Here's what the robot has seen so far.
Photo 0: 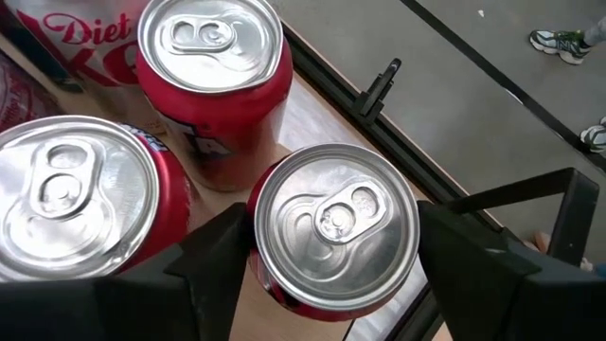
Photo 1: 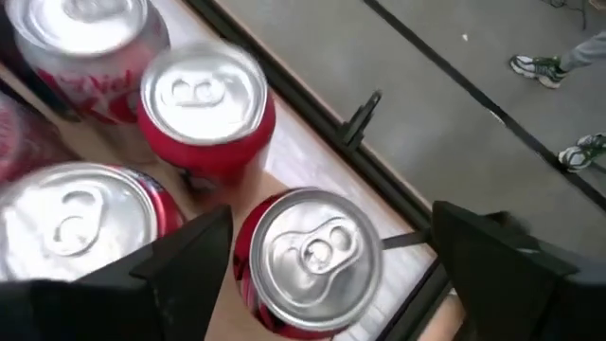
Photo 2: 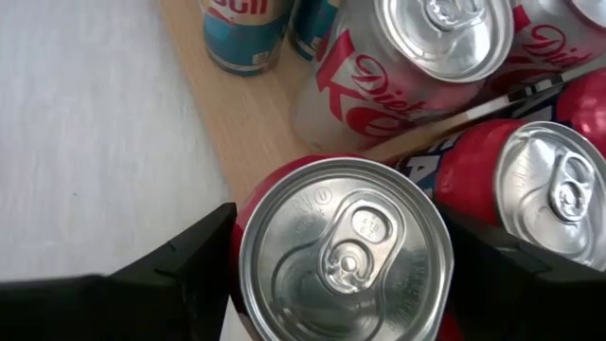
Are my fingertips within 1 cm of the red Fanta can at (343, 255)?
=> No
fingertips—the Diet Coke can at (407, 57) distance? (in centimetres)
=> 6.1 cm
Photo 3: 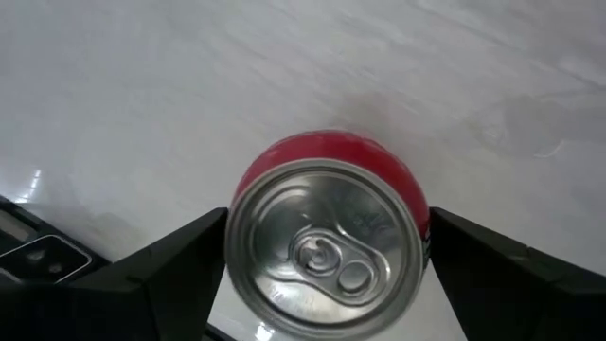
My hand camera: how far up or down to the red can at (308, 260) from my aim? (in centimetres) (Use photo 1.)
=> Down by 1.6 cm
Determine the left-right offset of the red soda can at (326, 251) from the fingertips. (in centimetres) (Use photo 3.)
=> Left by 0.3 cm
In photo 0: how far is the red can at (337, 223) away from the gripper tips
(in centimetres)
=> 1.5 cm
